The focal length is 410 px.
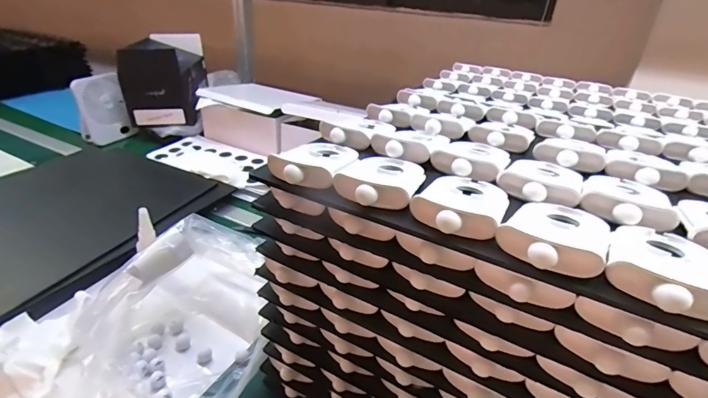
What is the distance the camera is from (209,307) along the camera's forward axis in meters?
0.573

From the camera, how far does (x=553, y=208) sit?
0.979ft

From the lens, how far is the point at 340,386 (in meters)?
0.401

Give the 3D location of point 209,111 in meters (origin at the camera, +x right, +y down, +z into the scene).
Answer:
(-0.353, -0.214, 0.991)

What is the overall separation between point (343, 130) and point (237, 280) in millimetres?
354

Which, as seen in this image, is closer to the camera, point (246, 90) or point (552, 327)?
point (552, 327)

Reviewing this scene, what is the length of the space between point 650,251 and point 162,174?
0.984 metres

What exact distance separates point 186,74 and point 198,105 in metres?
0.110

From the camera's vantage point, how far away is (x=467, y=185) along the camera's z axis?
32.2 centimetres

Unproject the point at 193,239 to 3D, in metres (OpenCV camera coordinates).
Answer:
(-0.204, 0.051, 0.519)

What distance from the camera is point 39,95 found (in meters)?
1.518

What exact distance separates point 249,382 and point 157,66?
0.800 m

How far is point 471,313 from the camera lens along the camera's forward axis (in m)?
0.293

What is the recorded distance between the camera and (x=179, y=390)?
1.471 feet

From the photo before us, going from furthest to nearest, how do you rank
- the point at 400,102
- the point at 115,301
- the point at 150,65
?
1. the point at 150,65
2. the point at 400,102
3. the point at 115,301

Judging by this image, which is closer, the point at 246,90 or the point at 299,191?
the point at 299,191

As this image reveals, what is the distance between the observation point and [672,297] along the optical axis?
0.210 m

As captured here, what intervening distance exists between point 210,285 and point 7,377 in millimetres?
234

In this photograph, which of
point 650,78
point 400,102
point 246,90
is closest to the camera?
point 400,102

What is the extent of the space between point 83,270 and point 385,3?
173.0 centimetres

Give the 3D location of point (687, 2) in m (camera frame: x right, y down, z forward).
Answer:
(1.129, -0.666, 1.412)

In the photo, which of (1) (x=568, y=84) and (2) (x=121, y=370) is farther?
(1) (x=568, y=84)

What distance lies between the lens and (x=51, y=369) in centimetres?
43.4
